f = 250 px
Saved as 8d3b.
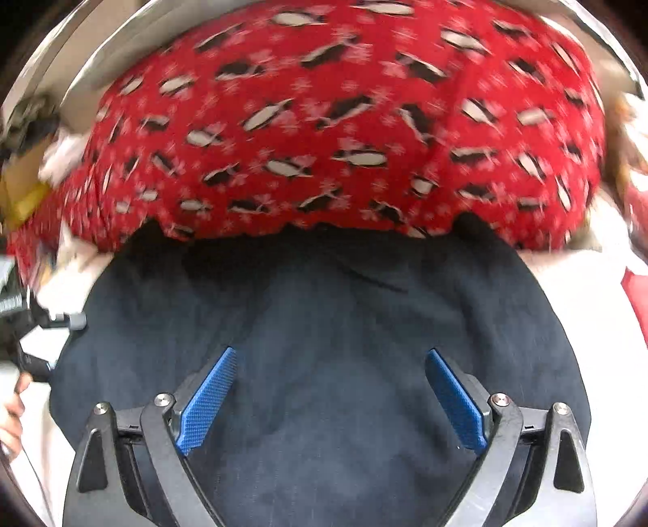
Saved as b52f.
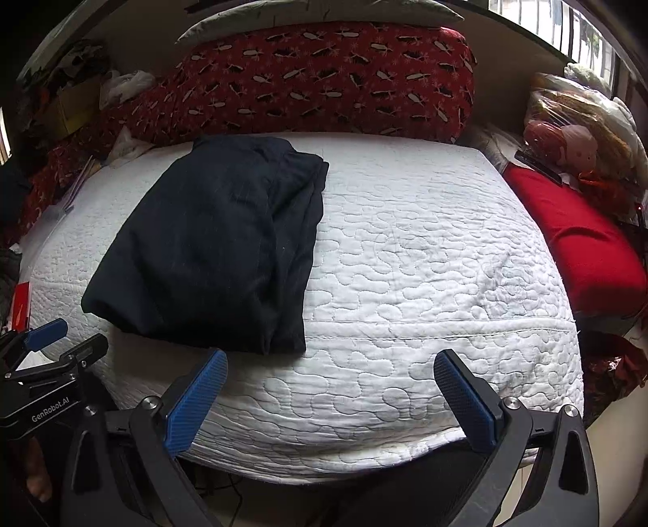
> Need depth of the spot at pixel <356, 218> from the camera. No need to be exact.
About 296 mm
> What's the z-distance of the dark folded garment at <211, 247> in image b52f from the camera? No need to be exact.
About 166 mm
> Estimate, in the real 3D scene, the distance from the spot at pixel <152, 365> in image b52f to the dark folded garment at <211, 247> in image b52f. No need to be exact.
About 147 mm
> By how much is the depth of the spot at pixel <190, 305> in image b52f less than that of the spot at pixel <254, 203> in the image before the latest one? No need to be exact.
134 mm
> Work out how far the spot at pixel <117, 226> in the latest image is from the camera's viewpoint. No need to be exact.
About 329 mm
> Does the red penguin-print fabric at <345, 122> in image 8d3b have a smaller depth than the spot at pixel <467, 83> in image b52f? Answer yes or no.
Yes
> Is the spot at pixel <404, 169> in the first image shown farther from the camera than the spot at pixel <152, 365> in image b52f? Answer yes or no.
Yes
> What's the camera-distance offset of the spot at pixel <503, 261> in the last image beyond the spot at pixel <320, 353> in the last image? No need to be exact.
About 64 mm
